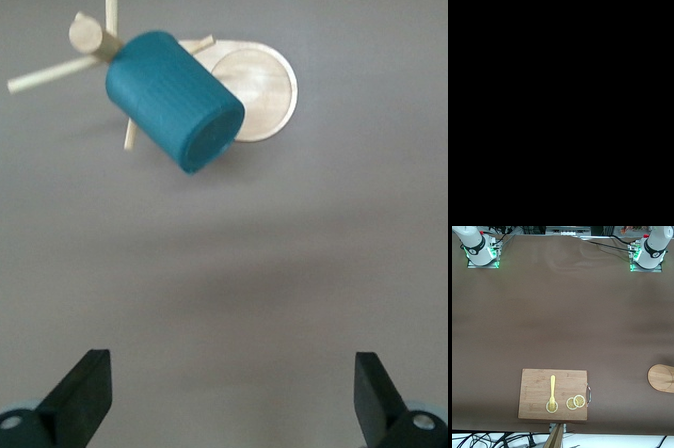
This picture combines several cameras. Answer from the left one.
The TCP reaches the cup at <175, 101> after a tool-frame translation of six centimetres to the left, thirteen centimetres up and seventeen centimetres forward.
